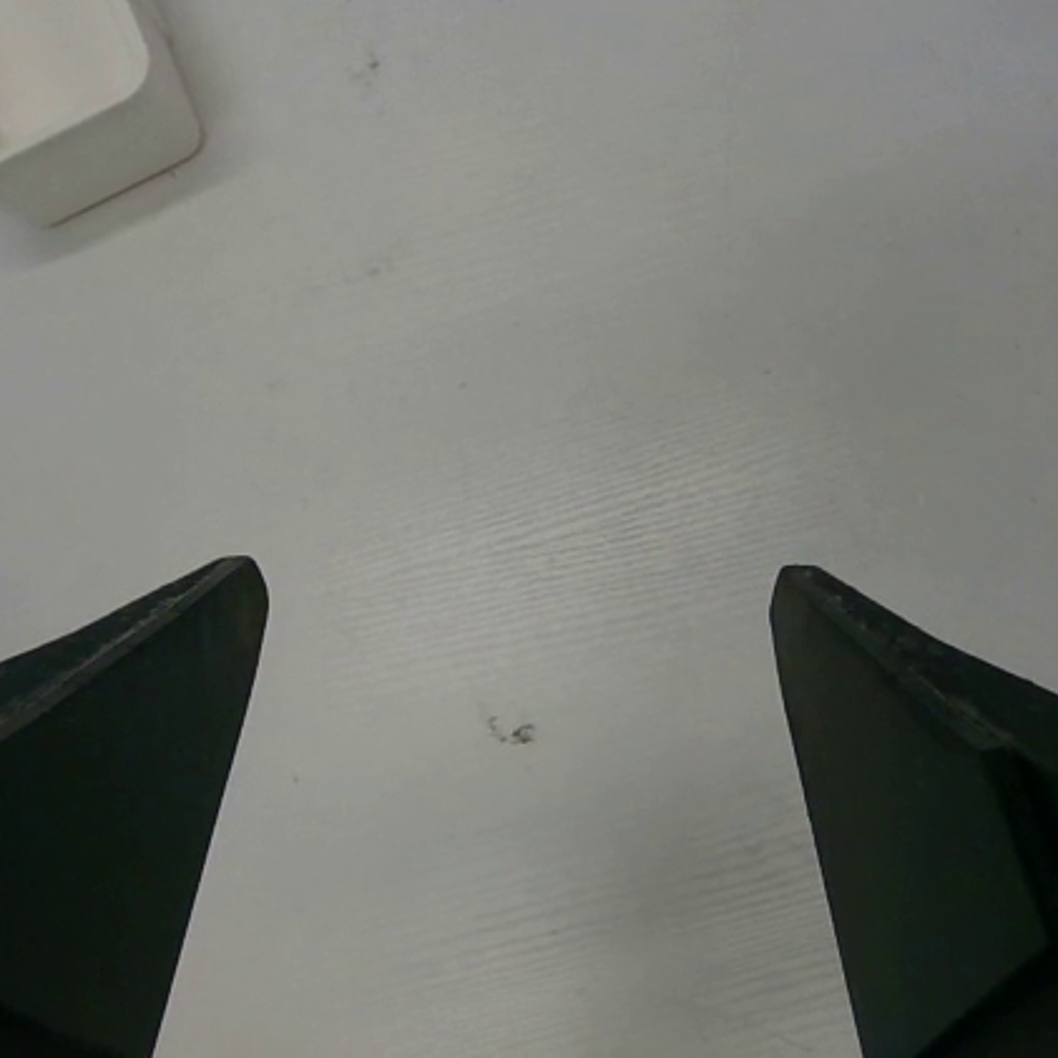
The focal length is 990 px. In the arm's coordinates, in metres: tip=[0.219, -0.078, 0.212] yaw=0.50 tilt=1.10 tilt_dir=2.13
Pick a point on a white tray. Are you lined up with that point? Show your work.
White tray: pixel (28, 76)
Spot straight below the gripper: (609, 640)
Gap right in the picture ≈ -0.249 m
Gap up in the picture ≈ 0.241 m
Picture right, in the arm's axes = (cos(yaw), sin(yaw)) = (cos(0.50), sin(0.50)) = (0.878, 0.479)
Picture up, in the arm's axes = (-sin(yaw), cos(yaw)) = (-0.479, 0.878)
Move = gap right · picture right + gap up · picture up = -0.249 · (0.878, 0.479) + 0.241 · (-0.479, 0.878) = (-0.334, 0.092) m
Goal = tip + move = (0.219, -0.078) + (-0.334, 0.092) = (-0.115, 0.014) m
Distance to move = √((-0.334)² + 0.092²) = 0.346 m
Lined up (within 0.02 m)? 0.346 ≥ 0.02, so no
